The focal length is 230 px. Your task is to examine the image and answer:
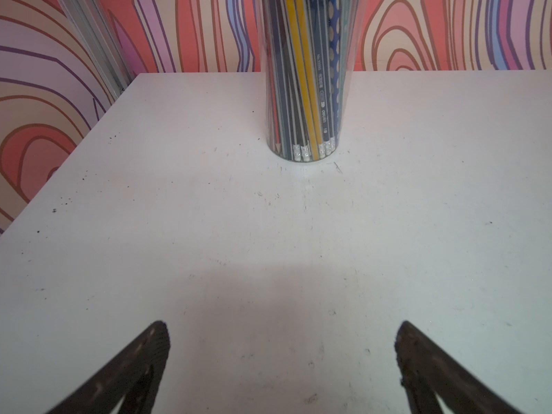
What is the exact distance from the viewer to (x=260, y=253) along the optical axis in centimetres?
18.8

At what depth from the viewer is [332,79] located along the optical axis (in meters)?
0.20

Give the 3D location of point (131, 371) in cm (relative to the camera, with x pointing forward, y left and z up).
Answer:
(7.4, 4.6, -4.9)

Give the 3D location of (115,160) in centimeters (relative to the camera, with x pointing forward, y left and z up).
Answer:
(26.2, 18.2, 4.9)

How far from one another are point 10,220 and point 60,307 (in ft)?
0.50

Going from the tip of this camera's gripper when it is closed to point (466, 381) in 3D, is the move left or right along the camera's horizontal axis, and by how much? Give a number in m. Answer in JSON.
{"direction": "right", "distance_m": 0.052}

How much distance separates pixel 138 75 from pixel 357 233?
43.6 cm

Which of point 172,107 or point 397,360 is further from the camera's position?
point 172,107

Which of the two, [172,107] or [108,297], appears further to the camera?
[172,107]

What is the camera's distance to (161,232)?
203 mm

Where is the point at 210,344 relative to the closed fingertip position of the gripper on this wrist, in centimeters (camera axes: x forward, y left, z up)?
(5.6, 4.3, -3.4)

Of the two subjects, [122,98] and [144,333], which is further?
[122,98]

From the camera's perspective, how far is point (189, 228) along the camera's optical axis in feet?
0.67

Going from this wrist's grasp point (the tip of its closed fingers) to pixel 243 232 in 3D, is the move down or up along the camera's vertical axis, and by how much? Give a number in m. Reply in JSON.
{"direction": "up", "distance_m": 0.029}

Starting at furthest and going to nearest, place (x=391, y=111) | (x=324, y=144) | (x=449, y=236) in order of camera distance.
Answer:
(x=391, y=111), (x=324, y=144), (x=449, y=236)

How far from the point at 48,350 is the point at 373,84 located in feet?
1.43

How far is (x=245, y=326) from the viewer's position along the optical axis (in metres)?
0.16

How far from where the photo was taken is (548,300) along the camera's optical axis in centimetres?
15.8

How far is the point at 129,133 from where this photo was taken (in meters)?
0.29

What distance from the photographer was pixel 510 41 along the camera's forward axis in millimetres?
342

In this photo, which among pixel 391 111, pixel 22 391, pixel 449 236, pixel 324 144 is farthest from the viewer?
pixel 391 111

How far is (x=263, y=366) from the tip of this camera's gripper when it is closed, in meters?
0.06

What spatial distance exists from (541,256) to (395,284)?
0.12 metres

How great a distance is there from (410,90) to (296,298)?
1.073ft

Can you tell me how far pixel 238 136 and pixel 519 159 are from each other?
304mm

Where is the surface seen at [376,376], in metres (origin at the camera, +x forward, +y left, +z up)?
(0.138, -0.060, -0.094)

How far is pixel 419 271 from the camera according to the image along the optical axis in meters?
0.17
